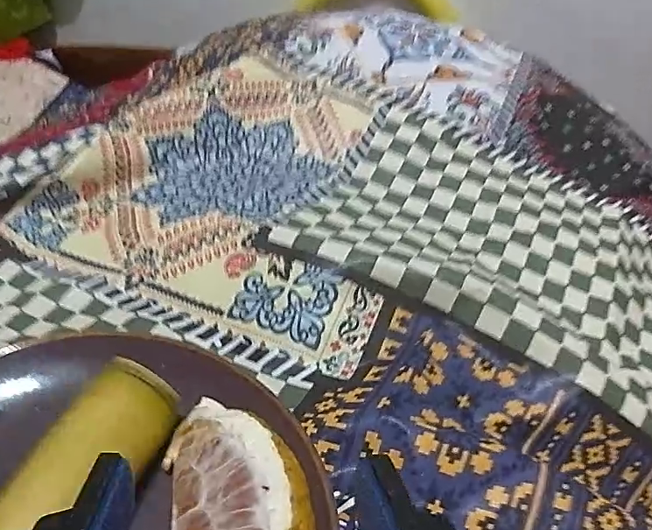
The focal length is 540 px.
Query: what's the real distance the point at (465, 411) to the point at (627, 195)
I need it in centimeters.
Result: They're about 25.6cm apart.
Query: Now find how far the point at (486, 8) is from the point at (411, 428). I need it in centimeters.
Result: Close to 118.5cm.
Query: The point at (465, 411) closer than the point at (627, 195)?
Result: Yes
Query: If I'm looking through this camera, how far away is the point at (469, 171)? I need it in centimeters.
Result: 37.3cm from the camera.
